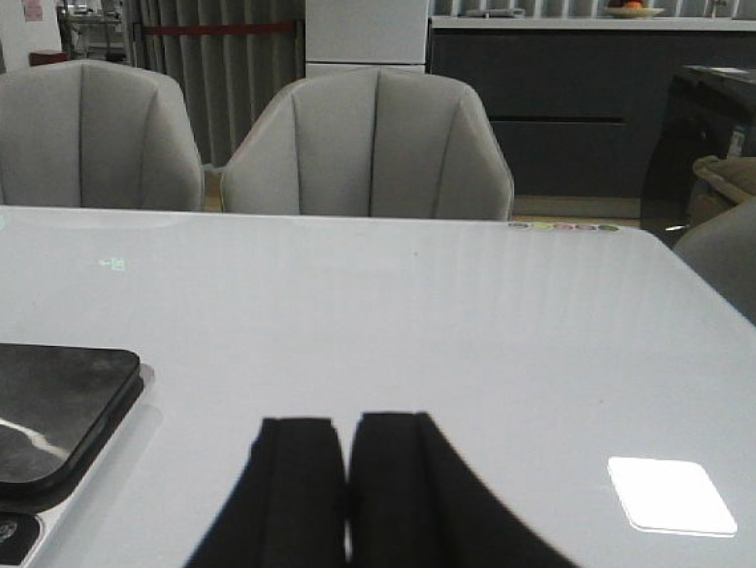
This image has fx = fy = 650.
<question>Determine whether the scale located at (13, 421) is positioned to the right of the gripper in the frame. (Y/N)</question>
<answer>N</answer>
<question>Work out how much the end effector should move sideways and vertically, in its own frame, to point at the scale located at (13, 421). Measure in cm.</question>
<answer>Shift 19.1 centimetres left and 14.0 centimetres down.</answer>
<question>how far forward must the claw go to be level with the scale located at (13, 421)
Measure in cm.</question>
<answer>Looks like 23.6 centimetres.</answer>
